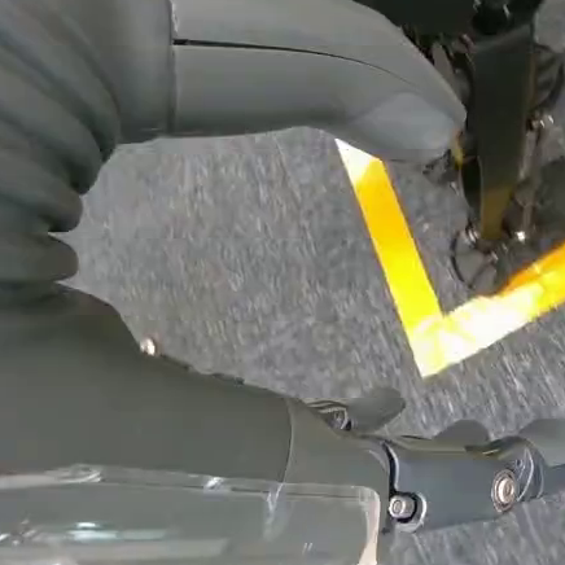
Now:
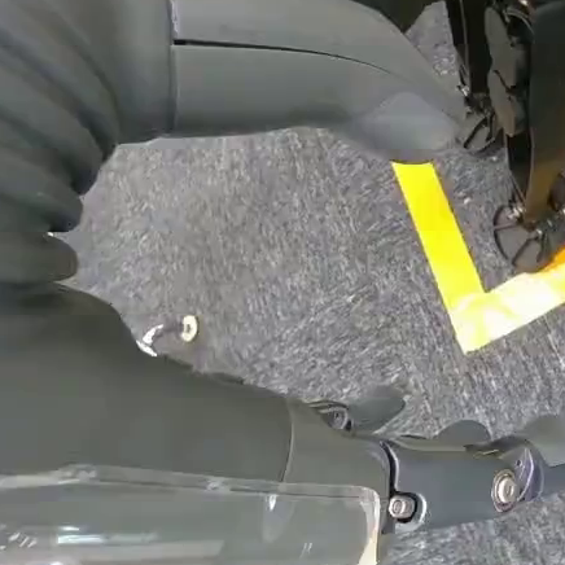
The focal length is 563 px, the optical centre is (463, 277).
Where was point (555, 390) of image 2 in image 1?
[510, 412]
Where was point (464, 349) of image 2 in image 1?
[422, 372]
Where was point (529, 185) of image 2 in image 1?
[481, 210]
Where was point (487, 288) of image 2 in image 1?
[445, 311]
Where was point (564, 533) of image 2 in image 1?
[518, 554]
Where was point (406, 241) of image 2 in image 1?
[366, 265]
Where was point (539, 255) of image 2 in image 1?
[495, 279]
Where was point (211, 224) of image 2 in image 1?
[172, 248]
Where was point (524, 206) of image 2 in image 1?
[478, 231]
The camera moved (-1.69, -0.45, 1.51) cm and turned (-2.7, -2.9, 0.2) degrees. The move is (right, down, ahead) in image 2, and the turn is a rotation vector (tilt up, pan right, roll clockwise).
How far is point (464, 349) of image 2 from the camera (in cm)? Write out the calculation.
Same point in image 1: (422, 372)
Lens distortion: small
Corrected for the turn = (422, 372) rotated by (2.7, 2.9, -0.2) degrees = (451, 345)
Shift in x = 451 − 464 = -13 px
Pixels from centre = 451 − 463 = -12 px
Depth = (focal length × move right − pixels from centre × move ahead) ÷ shift = (563 × (-1.69) − (-12) × 1.51) ÷ (-13) = (-951.47 − (-18.12)) ÷ (-13) = -933.35 ÷ (-13) = 71.8 cm
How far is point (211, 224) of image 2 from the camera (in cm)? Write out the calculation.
Same point in image 1: (172, 248)
Lens distortion: small
Corrected for the turn = (172, 248) rotated by (2.7, 2.9, -0.2) degrees = (206, 223)
Shift in x = 206 − 211 = -5 px, too small to triangulate
Depth by eye ≈ 102.1 cm
